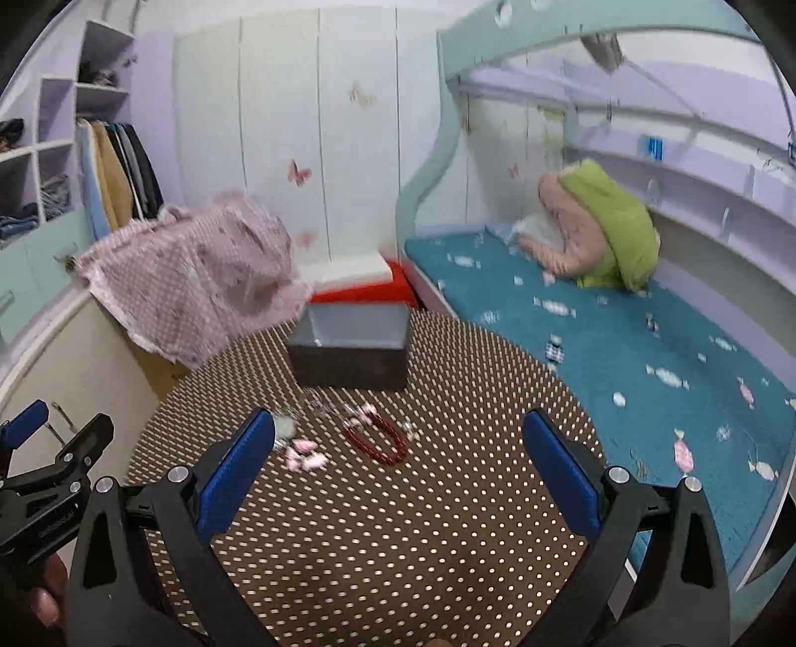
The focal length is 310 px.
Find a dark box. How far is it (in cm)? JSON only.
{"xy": [338, 344], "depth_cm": 33.5}
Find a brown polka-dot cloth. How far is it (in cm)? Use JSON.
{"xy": [454, 542], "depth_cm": 20.5}
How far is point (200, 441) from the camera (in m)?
0.29
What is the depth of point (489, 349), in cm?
42.3
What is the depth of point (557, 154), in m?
1.59
